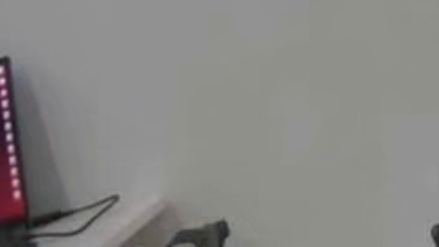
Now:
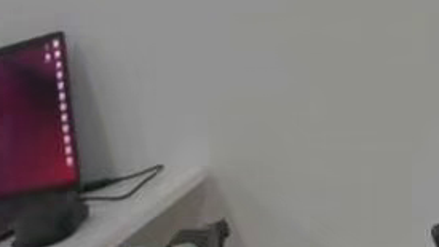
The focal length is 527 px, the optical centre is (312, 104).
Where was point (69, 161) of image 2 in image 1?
[16, 195]
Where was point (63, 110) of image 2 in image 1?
[9, 141]
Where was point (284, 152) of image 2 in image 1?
[246, 177]
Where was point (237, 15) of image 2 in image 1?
[193, 37]
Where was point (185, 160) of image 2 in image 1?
[143, 189]
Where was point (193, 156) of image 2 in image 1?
[151, 185]
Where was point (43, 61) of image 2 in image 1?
out of view
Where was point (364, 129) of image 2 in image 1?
[328, 152]
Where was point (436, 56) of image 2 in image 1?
[398, 76]
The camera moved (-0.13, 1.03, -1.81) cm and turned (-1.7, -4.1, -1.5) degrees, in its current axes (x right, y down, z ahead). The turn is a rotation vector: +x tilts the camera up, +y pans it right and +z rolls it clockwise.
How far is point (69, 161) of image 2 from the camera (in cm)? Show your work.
Match in image 1: (16, 195)
Lens distortion: small
With the camera's turn undone = (16, 195) rotated by (1.7, 4.1, 1.5) degrees = (63, 169)
Parallax in y = 169 - 161 = 8 px, too small to triangulate
Depth by eye ≈ 77.4 cm
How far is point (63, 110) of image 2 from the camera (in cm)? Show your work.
Match in image 1: (9, 141)
Lens distortion: small
With the camera's turn undone = (9, 141) rotated by (1.7, 4.1, 1.5) degrees = (57, 117)
Parallax in y = 117 - 110 = 7 px, too small to triangulate
Depth by eye ≈ 78.0 cm
